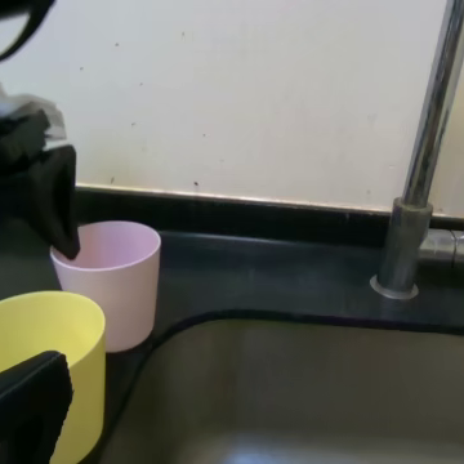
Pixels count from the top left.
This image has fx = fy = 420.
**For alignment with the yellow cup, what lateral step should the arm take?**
14.7 centimetres to the left

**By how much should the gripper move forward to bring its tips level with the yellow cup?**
13.0 centimetres

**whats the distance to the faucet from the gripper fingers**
31.3 centimetres

